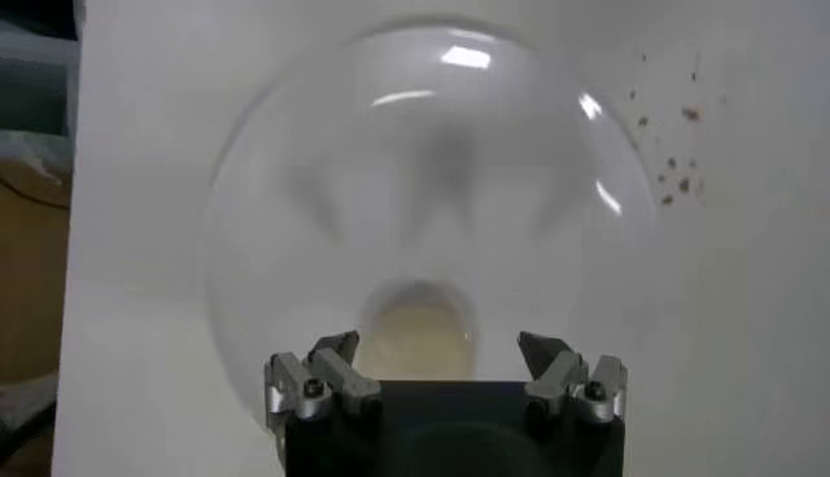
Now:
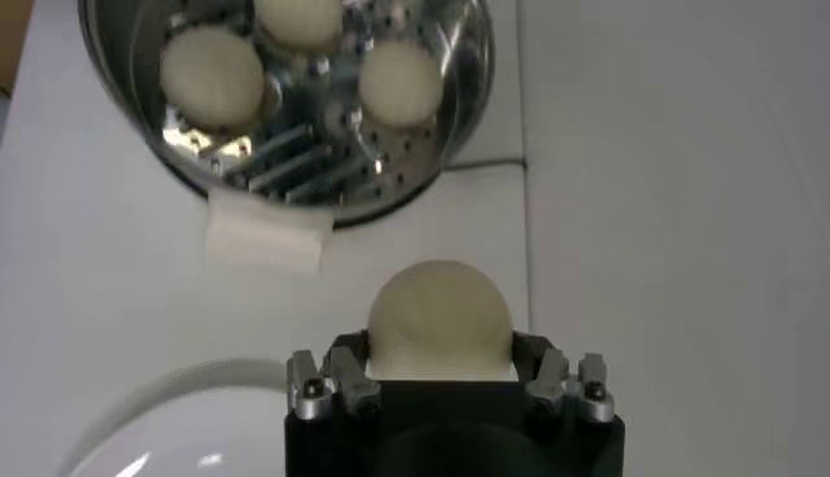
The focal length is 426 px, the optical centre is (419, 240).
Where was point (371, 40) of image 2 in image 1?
out of view
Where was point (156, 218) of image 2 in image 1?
out of view
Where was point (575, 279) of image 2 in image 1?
out of view
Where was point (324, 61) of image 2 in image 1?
out of view
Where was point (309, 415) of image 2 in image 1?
on the gripper
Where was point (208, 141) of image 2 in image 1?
out of view
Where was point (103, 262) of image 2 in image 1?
out of view
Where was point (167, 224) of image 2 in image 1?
out of view
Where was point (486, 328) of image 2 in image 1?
moved
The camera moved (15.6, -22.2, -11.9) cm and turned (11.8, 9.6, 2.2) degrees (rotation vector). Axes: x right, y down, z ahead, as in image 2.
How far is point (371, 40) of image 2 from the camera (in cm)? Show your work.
Same point in image 1: out of view, so can't triangulate
Depth by eye ≈ 40.4 cm
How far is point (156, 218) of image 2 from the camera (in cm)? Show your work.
Same point in image 1: out of view, so can't triangulate
Depth by eye ≈ 46.1 cm
